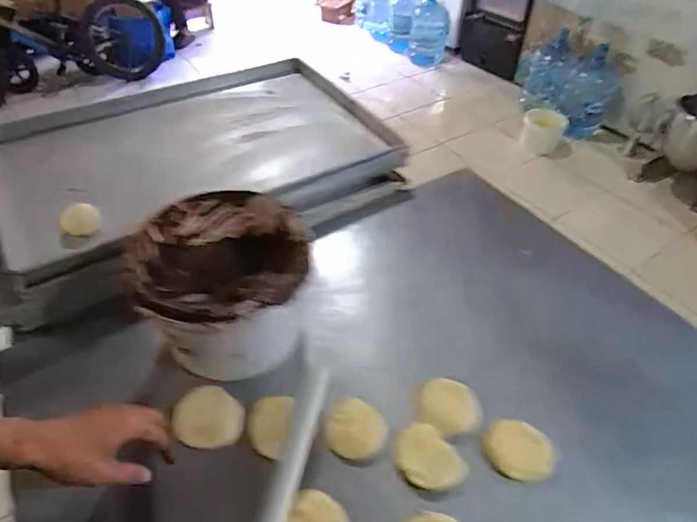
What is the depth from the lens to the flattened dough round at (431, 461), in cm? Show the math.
Edges: (402, 430), (455, 486)
Physical size across the line of sight ≈ 9.1 cm
Size in the image = sqrt((455 - 402)^2 + (486 - 430)^2) = 77 px
Focal length ≈ 460 px
Depth = focal length * physical size / size in the image = 460 * 9.1 / 77 = 54.4 cm
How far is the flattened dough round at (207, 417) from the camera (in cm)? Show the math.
Edges: (171, 417), (244, 417)
Physical size across the line of sight ≈ 9.3 cm
Size in the image = 244 - 171 = 73 px
Depth = focal length * physical size / size in the image = 460 * 9.3 / 73 = 58.6 cm
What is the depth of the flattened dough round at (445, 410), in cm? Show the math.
Edges: (417, 407), (481, 408)
Physical size across the line of sight ≈ 8.4 cm
Size in the image = sqrt((481 - 417)^2 + (408 - 407)^2) = 64 px
Depth = focal length * physical size / size in the image = 460 * 8.4 / 64 = 60.4 cm
